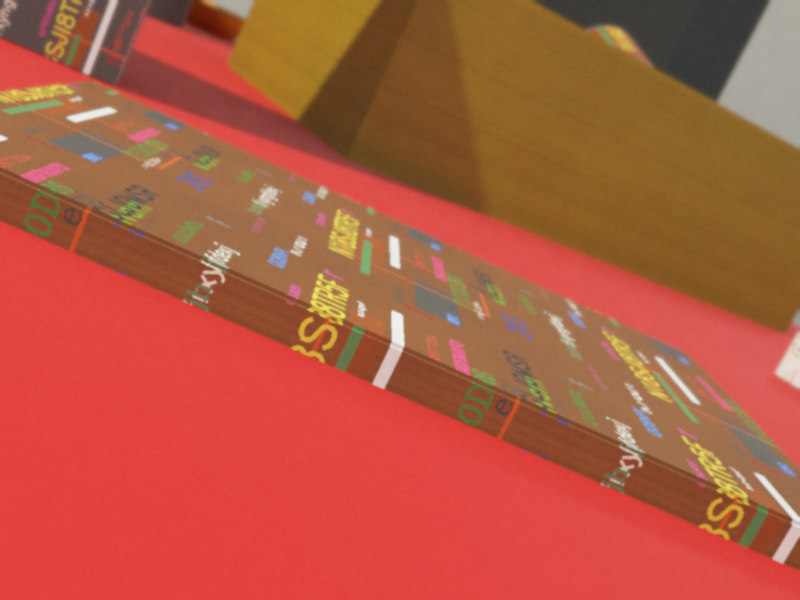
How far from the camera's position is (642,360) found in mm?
335

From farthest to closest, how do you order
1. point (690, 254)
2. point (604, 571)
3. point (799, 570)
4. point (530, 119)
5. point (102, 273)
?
1. point (690, 254)
2. point (530, 119)
3. point (799, 570)
4. point (102, 273)
5. point (604, 571)

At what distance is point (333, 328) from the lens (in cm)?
22.0

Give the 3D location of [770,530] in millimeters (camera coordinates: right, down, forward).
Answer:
(82, 51, 232)

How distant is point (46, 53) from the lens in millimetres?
434

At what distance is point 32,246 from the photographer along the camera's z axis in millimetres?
208

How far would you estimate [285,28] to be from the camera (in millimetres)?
706

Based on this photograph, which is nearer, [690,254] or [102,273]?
[102,273]

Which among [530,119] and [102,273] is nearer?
[102,273]

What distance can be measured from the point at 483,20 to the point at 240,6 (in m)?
3.70

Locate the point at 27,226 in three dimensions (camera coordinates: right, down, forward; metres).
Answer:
(-0.076, -0.015, 0.214)

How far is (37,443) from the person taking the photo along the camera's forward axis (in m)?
0.14

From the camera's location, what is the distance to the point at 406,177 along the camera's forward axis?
0.59 meters

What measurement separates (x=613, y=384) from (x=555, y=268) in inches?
10.23

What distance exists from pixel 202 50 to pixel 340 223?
53.7 centimetres

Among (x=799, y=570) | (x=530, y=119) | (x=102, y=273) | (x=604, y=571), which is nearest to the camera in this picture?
(x=604, y=571)

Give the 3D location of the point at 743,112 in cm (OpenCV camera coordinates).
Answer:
(131.1, -71.6, 398.8)

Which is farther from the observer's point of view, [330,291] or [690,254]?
[690,254]

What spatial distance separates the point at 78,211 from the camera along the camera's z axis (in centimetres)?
21.3

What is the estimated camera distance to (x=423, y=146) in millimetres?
587

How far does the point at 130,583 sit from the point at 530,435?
0.406ft

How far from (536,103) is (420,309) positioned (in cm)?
37.0
